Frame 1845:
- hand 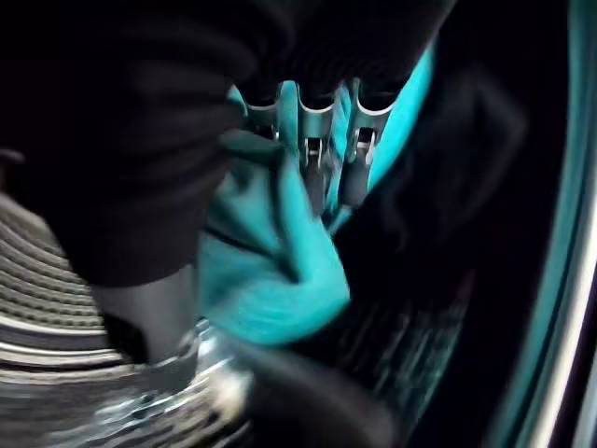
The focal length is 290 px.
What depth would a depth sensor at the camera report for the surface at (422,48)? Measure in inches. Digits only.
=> 3.0
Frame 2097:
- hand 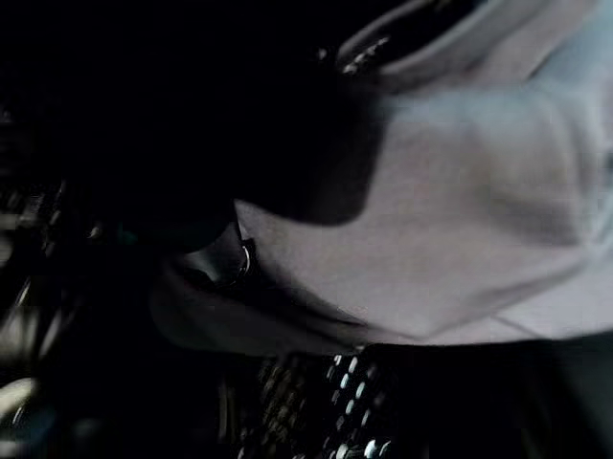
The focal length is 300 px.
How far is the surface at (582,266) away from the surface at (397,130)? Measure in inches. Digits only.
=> 2.3
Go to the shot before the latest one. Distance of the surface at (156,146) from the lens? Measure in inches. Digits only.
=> 1.8
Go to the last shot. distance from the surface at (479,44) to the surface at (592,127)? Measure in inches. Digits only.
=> 1.4
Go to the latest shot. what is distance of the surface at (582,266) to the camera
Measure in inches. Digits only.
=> 3.0
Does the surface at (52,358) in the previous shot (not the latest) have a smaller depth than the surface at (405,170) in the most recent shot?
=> no
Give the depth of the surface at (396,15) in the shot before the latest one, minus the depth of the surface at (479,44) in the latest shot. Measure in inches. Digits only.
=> -1.2
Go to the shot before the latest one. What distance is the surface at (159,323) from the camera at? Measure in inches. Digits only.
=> 2.6
